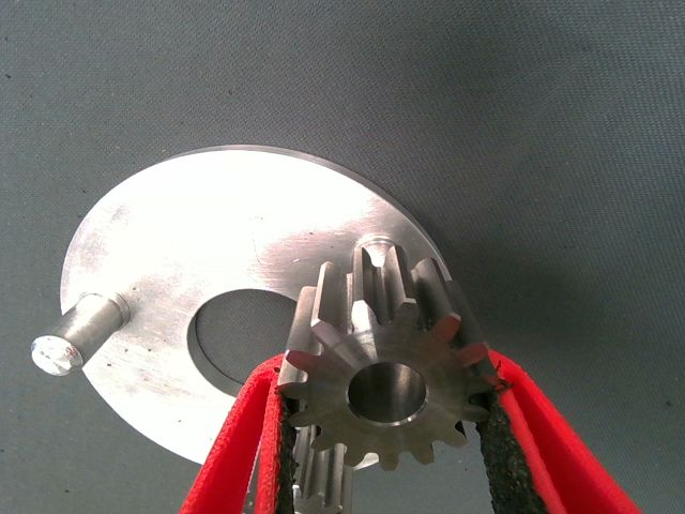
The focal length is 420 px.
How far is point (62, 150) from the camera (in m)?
0.13
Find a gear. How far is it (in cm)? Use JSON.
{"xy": [381, 377], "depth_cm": 8.5}
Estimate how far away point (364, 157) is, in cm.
12.3
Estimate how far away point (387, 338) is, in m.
0.07
